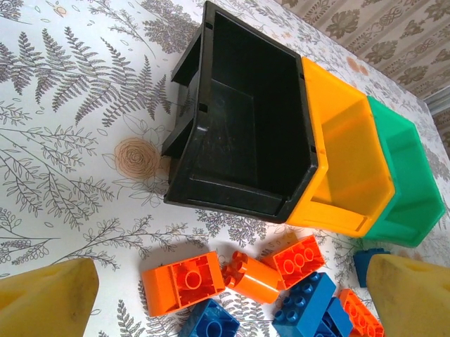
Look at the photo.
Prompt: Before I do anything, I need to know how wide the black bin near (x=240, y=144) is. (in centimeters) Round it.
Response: Roughly 14 centimeters

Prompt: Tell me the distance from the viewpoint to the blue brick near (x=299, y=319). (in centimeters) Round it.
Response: Roughly 23 centimeters

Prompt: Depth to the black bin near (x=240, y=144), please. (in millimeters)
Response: Roughly 308 millimeters

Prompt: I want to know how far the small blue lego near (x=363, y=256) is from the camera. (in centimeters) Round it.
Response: Roughly 34 centimeters

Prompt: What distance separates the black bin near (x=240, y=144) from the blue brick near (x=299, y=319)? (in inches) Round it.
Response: Roughly 7 inches

